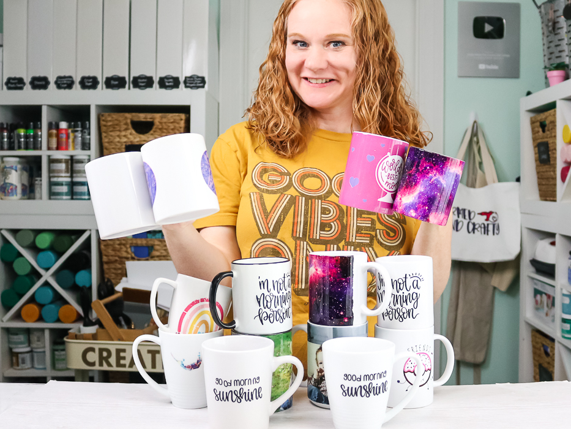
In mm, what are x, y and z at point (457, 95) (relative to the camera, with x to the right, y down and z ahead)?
(771, -533, 2312)

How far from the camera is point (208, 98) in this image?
6.78ft

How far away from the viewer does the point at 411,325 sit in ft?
2.10

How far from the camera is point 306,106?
1106mm

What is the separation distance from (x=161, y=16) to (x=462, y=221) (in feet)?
4.79

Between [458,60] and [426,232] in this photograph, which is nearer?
[426,232]

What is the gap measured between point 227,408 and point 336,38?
71 centimetres

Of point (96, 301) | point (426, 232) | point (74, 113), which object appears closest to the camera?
point (426, 232)

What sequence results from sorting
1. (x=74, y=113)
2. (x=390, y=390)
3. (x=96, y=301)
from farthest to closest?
(x=74, y=113), (x=96, y=301), (x=390, y=390)

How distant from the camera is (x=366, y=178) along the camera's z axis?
2.40 feet

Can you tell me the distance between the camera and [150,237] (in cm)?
204

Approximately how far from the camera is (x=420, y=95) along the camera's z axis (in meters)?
2.31

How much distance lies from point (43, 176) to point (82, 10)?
655mm

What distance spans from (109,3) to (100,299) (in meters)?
1.13

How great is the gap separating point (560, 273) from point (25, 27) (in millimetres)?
2179

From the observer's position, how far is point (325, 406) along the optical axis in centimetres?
66

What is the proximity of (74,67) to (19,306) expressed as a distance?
0.95 metres

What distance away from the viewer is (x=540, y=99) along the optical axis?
6.39ft

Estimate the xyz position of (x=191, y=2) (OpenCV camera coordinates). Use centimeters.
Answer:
(-36, -82, 202)

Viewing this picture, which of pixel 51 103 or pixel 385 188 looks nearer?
pixel 385 188

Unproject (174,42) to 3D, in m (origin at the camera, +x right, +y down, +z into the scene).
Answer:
(-0.43, -0.66, 2.03)

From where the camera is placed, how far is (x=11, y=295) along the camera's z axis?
2.10 metres

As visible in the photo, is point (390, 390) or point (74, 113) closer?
point (390, 390)
